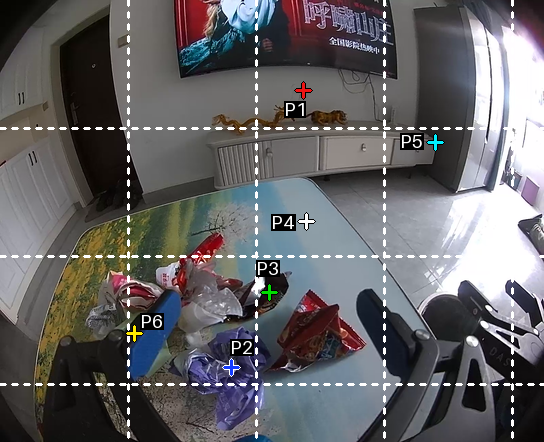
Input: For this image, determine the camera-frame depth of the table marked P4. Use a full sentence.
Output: The table marked P4 sits 33.4 cm from the camera.
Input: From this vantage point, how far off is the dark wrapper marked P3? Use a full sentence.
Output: Seen from the camera, the dark wrapper marked P3 lies at a depth of 20.7 cm.
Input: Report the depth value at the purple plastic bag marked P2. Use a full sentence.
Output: The range from the camera to the purple plastic bag marked P2 is 13.3 cm.
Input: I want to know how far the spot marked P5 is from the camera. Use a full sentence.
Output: The distance from the camera to the spot marked P5 comes out to 123.5 cm.
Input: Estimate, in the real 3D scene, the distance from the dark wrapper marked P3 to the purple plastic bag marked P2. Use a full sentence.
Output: The vector from the dark wrapper marked P3 to the purple plastic bag marked P2 has a length of 8.9 cm.
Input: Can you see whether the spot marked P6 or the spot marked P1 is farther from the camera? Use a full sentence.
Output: In this photo, of the spot marked P6 and the spot marked P1, the more distant one is the spot marked P1.
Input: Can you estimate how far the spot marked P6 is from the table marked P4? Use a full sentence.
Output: The distance separating the table marked P4 and the spot marked P6 is roughly 29.8 cm.
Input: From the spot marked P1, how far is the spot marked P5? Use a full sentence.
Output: The estimated distance from the spot marked P5 to the spot marked P1 is 119.8 cm.
